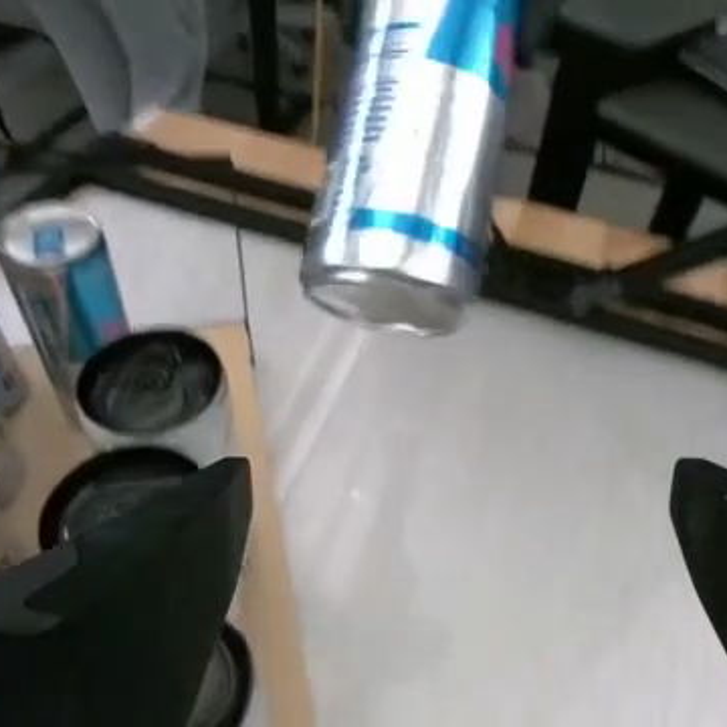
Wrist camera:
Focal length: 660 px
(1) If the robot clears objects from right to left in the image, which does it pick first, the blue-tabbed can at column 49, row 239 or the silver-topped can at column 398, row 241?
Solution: the silver-topped can
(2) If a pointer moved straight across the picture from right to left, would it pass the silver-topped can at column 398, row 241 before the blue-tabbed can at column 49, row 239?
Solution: yes
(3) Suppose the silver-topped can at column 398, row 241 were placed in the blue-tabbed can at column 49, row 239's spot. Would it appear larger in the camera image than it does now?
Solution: no
